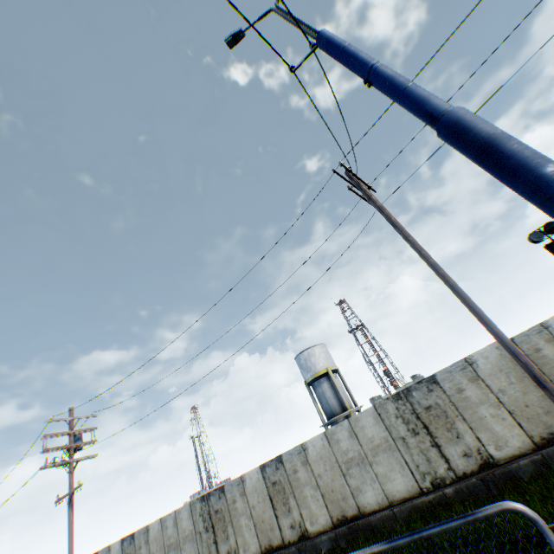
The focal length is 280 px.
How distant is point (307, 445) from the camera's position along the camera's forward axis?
461 inches

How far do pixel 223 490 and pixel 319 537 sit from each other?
5037 mm

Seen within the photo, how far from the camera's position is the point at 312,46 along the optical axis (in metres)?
4.21

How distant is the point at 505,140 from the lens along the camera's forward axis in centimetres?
231

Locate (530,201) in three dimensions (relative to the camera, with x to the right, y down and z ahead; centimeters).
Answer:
(204, -61, 223)

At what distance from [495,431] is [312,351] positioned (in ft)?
76.8

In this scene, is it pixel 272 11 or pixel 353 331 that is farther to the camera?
pixel 353 331

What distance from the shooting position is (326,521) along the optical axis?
415 inches

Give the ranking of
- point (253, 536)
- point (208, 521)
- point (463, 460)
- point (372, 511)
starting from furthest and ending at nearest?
point (208, 521)
point (253, 536)
point (372, 511)
point (463, 460)

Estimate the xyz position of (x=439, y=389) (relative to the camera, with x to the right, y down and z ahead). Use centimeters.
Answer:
(573, 396, 978)

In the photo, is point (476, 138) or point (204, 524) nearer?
point (476, 138)

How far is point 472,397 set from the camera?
363 inches

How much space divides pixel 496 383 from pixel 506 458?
2117 millimetres

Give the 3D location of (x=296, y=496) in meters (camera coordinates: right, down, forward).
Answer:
(0.80, 9.02, 11.39)

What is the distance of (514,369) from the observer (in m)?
8.85

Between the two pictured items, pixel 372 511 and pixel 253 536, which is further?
pixel 253 536

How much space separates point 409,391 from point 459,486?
2946 millimetres

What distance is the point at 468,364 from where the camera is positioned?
31.2ft

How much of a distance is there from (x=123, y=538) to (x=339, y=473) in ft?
47.4

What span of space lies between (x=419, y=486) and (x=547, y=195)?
10920mm

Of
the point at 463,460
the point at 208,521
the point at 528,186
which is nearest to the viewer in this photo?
the point at 528,186

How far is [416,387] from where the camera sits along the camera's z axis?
1016cm

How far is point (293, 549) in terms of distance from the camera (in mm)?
10875
